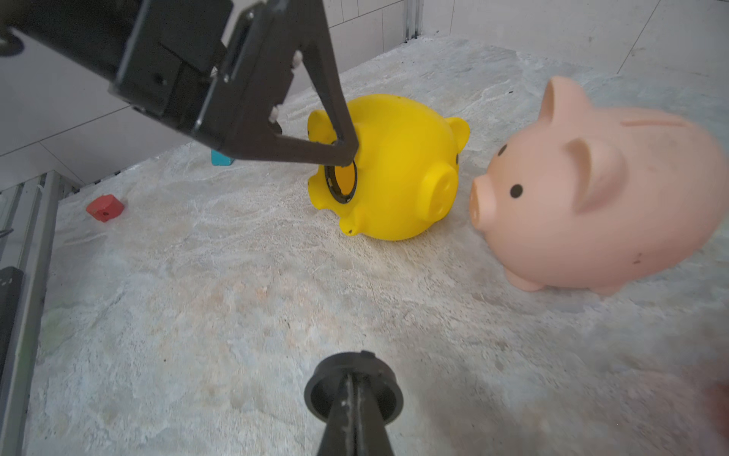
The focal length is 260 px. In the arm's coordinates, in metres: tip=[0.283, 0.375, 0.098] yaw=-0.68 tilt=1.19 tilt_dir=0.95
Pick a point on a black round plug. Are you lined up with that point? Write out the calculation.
Black round plug: pixel (319, 388)
Going straight down, the gripper lands at: (372, 426)
Offset right in the picture ~ -0.012 m
Offset up in the picture ~ -0.001 m
Picture right, in the arm's axes = (cos(yaw), sin(yaw)) = (cos(-0.68), sin(-0.68)) = (0.778, -0.629)
Picture up, in the arm's axes = (-sin(yaw), cos(yaw)) = (0.629, 0.778)
Move = offset right * picture right + offset up * picture up = -0.012 * (0.778, -0.629) + (-0.001) * (0.629, 0.778) = (-0.010, 0.007) m
Target = tip + move = (0.283, 0.375) + (-0.010, 0.007) = (0.273, 0.382) m
Length of the move = sqrt((-0.010)**2 + 0.007**2) = 0.012 m
Lined up (within 0.02 m)? 0.012 < 0.02, so yes
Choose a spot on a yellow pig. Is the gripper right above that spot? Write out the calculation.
Yellow pig: pixel (399, 169)
Going straight down, the gripper lands at: (372, 426)
Offset right in the picture ~ 0.029 m
Offset up in the picture ~ 0.120 m
Picture right, in the arm's axes = (cos(yaw), sin(yaw)) = (cos(-0.68), sin(-0.68)) = (0.778, -0.629)
Picture up, in the arm's axes = (-sin(yaw), cos(yaw)) = (0.629, 0.778)
Move = offset right * picture right + offset up * picture up = 0.029 * (0.778, -0.629) + 0.120 * (0.629, 0.778) = (0.098, 0.075) m
Target = tip + move = (0.283, 0.375) + (0.098, 0.075) = (0.381, 0.450) m
Length of the move = sqrt(0.098**2 + 0.075**2) = 0.123 m
Lined up (within 0.02 m)? 0.123 >= 0.02, so no
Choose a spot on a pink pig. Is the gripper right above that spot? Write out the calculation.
Pink pig: pixel (592, 205)
Going straight down, the gripper lands at: (372, 426)
Offset right in the picture ~ 0.116 m
Offset up in the picture ~ 0.071 m
Picture right, in the arm's axes = (cos(yaw), sin(yaw)) = (cos(-0.68), sin(-0.68)) = (0.778, -0.629)
Picture up, in the arm's axes = (-sin(yaw), cos(yaw)) = (0.629, 0.778)
Move = offset right * picture right + offset up * picture up = 0.116 * (0.778, -0.629) + 0.071 * (0.629, 0.778) = (0.135, -0.018) m
Target = tip + move = (0.283, 0.375) + (0.135, -0.018) = (0.418, 0.357) m
Length of the move = sqrt(0.135**2 + (-0.018)**2) = 0.136 m
Lined up (within 0.02 m)? 0.136 >= 0.02, so no
